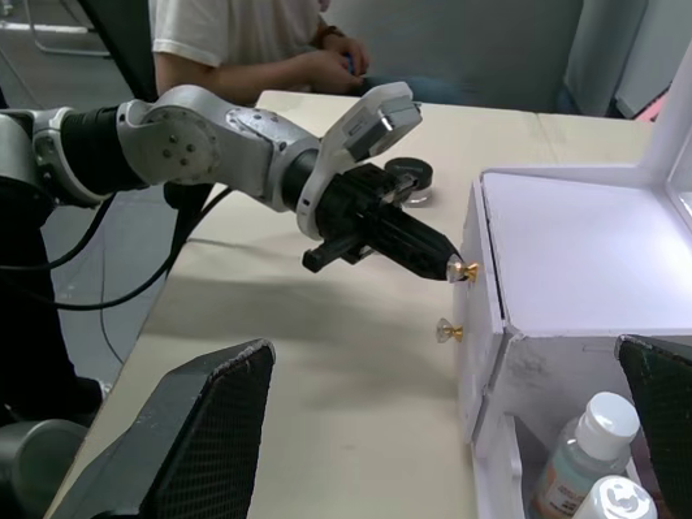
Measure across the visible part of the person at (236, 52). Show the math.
True size ≈ 40.6 cm
Opposite edges: (152, 52), (366, 52)
Size in pixels = 366 - 152 = 214 px
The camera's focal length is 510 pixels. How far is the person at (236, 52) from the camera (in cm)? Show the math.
Depth = focal length * true size / size in pixels = 510 * 40.6 / 214 = 96.8 cm
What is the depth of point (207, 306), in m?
0.398
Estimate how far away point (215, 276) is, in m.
0.426
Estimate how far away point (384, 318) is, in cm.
39.9
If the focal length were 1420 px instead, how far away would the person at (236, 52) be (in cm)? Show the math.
Depth = focal length * true size / size in pixels = 1420 * 40.6 / 214 = 269.4 cm
